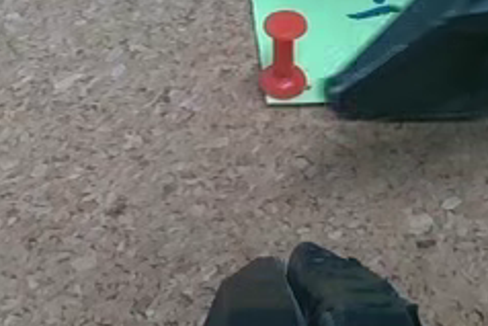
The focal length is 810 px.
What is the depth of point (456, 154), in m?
0.130
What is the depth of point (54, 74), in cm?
13.8
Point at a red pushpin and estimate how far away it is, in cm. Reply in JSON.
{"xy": [281, 80], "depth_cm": 13.5}
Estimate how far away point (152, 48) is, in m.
0.145
